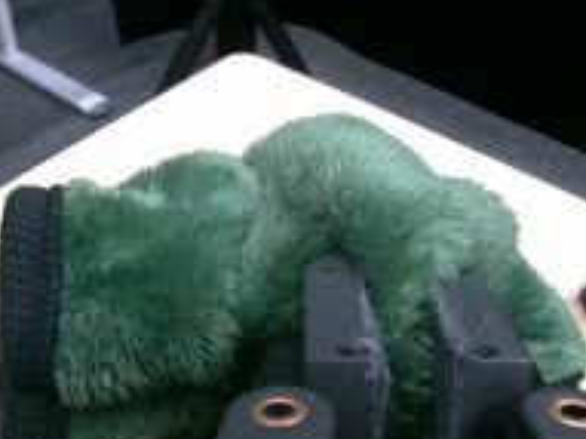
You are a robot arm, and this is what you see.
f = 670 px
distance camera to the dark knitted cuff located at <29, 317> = 0.105m
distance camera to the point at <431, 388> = 0.088m
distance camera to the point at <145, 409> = 0.112m
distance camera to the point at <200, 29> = 1.656m
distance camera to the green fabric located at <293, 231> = 0.115m
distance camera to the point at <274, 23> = 1.663m
